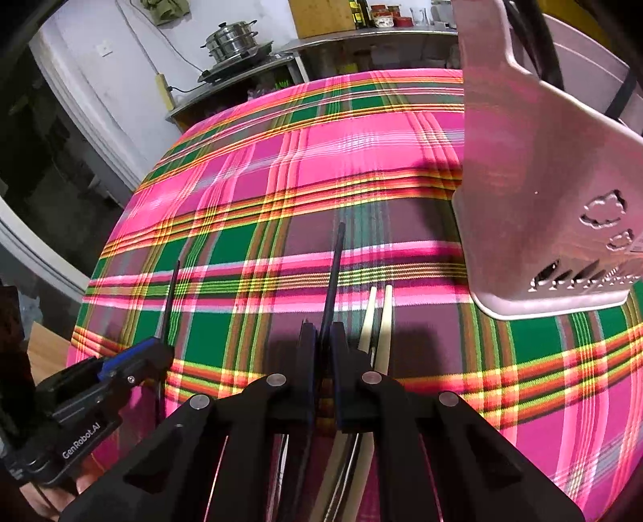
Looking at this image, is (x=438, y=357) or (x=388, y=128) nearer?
(x=438, y=357)

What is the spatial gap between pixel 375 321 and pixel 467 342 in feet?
0.16

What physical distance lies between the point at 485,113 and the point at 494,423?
13.7cm

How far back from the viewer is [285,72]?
840 mm

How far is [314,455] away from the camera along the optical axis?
0.317 ft

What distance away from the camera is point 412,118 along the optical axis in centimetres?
20.7

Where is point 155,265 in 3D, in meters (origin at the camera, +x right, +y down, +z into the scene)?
(-0.164, -0.004, 0.208)

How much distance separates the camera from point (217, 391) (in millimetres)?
128

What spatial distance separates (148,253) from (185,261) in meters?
0.08

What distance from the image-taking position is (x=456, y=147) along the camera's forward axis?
0.17m

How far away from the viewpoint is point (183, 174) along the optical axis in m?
0.30

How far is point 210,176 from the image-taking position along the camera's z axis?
25.8 cm

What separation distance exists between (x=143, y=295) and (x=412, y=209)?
243mm

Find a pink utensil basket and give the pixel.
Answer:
[554,192]

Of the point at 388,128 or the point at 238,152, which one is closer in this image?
the point at 388,128

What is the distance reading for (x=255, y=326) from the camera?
0.470ft

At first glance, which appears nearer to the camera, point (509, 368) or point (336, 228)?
point (509, 368)

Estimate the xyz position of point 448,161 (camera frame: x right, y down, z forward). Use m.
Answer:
(0.102, -0.086, 0.164)
